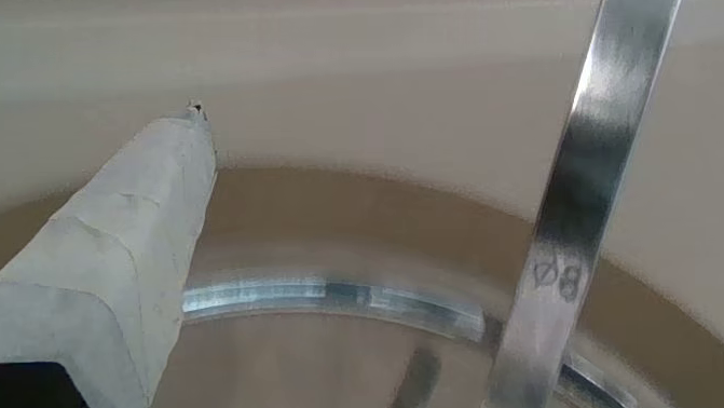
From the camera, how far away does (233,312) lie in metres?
0.180

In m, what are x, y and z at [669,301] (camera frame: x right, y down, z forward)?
(0.092, 0.029, 0.203)

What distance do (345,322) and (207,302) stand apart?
0.117 ft

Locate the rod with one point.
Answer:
[590,199]

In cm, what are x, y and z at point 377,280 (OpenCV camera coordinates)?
(0.4, 2.0, 18.9)

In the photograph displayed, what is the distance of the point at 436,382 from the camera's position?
180 mm

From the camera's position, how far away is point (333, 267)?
188 millimetres

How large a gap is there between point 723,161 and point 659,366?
11.4 centimetres

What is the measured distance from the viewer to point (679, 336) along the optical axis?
19.6cm

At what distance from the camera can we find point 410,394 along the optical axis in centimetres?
17.7

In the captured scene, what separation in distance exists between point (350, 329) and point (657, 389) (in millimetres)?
83

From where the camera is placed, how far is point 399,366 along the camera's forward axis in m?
0.181

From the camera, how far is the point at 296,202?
20.2 cm

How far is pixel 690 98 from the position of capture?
288 mm
